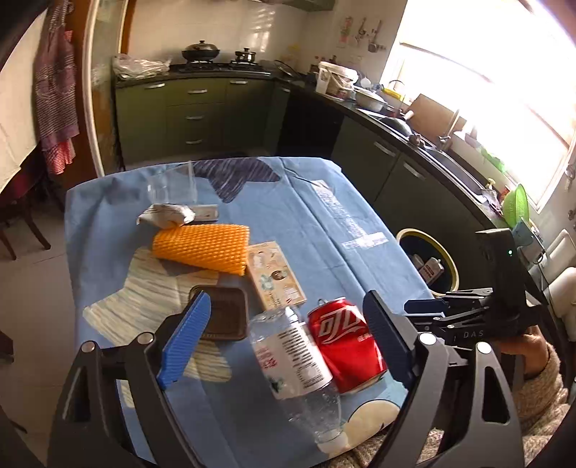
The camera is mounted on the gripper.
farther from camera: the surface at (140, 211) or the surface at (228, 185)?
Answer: surface at (228, 185)
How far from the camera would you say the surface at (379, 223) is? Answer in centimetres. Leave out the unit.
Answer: 46.7
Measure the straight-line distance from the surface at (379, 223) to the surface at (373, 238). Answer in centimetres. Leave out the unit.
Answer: 6.5
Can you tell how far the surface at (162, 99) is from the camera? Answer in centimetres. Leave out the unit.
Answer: 120.5
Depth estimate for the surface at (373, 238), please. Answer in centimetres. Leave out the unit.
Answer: 42.4
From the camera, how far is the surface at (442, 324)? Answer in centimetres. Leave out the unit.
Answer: 17.2
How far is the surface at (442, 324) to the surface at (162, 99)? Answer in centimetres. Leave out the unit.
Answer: 184.2
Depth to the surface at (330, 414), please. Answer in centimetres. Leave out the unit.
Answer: 19.3
